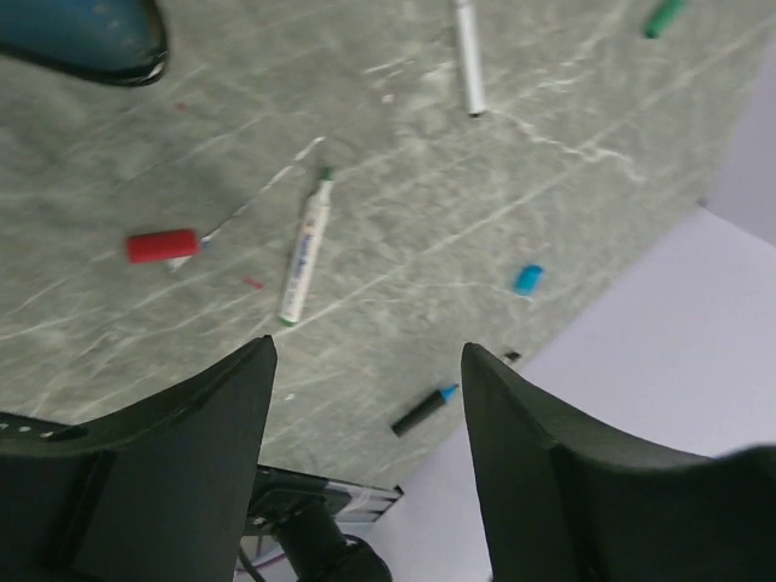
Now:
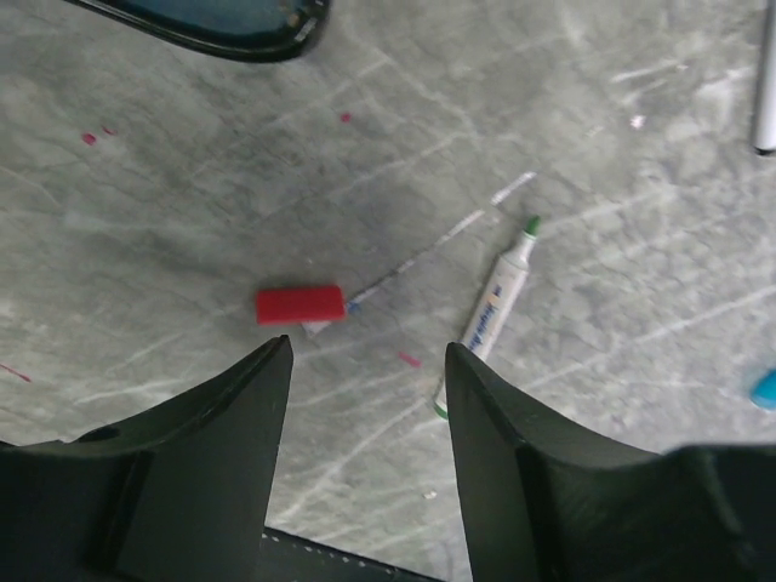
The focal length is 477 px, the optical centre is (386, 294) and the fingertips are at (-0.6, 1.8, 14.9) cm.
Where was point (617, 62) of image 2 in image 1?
[366, 60]
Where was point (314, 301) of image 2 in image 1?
[173, 243]
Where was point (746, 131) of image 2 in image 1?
[461, 101]
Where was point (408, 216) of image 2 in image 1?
[236, 173]
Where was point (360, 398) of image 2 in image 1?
[220, 318]
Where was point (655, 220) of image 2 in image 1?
[415, 164]
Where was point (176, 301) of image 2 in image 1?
[61, 252]
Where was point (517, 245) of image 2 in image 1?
[320, 189]
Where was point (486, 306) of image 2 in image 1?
[305, 235]
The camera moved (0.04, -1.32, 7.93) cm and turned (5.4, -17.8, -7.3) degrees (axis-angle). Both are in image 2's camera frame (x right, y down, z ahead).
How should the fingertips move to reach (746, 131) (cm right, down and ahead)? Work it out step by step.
Same point in image 1: (461, 101)
Lens distortion: small
With the camera's turn undone = (461, 101) rotated by (-5.4, 17.8, 7.3) degrees = (645, 155)
Parallax in x = 645 - 746 = -101 px
Pixels from centre = 645 - 386 = 259 px
Depth = (focal length * move right - pixels from centre * move ahead) / parallax = (477 * 0.04 - 259 * 7.93) / (-101) = (19.08 - 2053.87) / (-101) = -2034.79 / (-101) = 20.1 cm
Right of the camera ~ 15.4 cm
Down from the camera ~ -7.0 cm
From the fingertips = (right, down, depth) - fingertips = (15.4, -7.0, 20.1) - (-0.6, 1.8, 14.9) = (16.0, -8.8, 5.2) cm
If I closed now, would that point be between the fingertips? no
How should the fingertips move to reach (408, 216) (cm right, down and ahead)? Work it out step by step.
Same point in image 1: (236, 173)
Lens distortion: small
With the camera's turn undone = (236, 173) rotated by (-5.4, 17.8, 7.3) degrees = (403, 216)
Parallax in x = 403 - 408 = -5 px, too small to triangulate
Estimated depth ~ 16.6 cm
Right of the camera = (x - centre x) * depth / focal length = (408 - 386) * 16.6 / 477 = 0.8 cm
Down from the camera = (y - centre y) * depth / focal length = (216 - 294) * 16.6 / 477 = -2.7 cm
From the fingertips = (right, down, depth) - fingertips = (0.8, -2.7, 16.6) - (-0.6, 1.8, 14.9) = (1.4, -4.5, 1.7) cm
If I closed now, would that point be between the fingertips? no
